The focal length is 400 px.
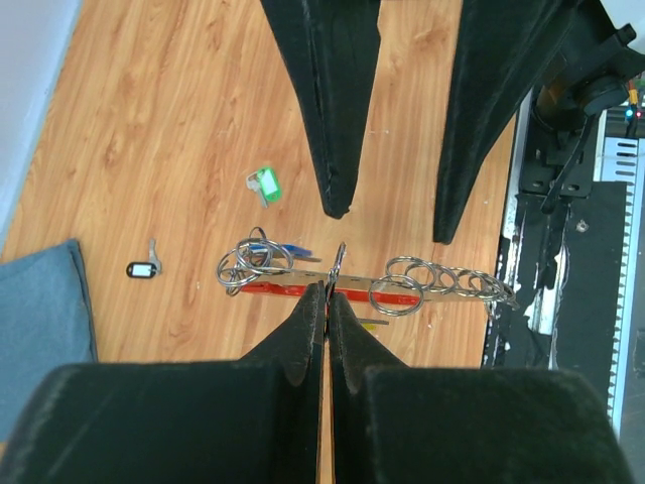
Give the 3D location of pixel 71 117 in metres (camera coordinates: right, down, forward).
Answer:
(-0.412, -0.205, 0.622)

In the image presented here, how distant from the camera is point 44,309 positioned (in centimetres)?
53.7

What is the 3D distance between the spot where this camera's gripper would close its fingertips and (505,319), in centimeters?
33.5

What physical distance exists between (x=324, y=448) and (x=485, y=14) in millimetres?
106

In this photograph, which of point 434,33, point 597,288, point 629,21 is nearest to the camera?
point 629,21

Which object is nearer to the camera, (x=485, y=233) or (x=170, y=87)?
(x=485, y=233)

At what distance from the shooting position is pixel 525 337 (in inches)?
16.15

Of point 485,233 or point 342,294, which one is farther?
point 485,233

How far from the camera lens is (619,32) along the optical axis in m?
0.297

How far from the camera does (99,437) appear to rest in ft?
0.101

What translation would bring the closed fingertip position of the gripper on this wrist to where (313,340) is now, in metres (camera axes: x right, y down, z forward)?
(-0.003, 0.003, -0.058)

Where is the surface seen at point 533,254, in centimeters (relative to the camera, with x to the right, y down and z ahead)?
(22.2, 1.0, 42.4)

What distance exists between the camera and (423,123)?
0.480 metres

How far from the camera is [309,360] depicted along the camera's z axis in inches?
3.08

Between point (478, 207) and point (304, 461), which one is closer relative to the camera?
point (304, 461)

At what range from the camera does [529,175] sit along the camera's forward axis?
1.436 feet

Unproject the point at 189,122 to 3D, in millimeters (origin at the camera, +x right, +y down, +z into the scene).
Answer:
(-200, -177, 565)

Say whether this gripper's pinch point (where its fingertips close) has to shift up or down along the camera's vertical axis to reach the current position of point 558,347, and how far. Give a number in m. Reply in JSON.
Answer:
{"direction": "down", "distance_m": 0.086}

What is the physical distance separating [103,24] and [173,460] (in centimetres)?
81.0

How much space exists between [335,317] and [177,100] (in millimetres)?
571

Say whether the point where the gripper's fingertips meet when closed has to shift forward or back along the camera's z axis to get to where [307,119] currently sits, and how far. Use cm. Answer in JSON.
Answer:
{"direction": "back", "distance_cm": 4.0}

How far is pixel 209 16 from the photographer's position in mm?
593

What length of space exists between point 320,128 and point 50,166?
672 mm

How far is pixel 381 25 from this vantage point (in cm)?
52.0

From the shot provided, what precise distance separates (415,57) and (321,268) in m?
0.293

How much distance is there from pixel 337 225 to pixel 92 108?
0.449 meters

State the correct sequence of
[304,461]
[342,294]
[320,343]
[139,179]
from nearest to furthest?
[304,461], [320,343], [342,294], [139,179]
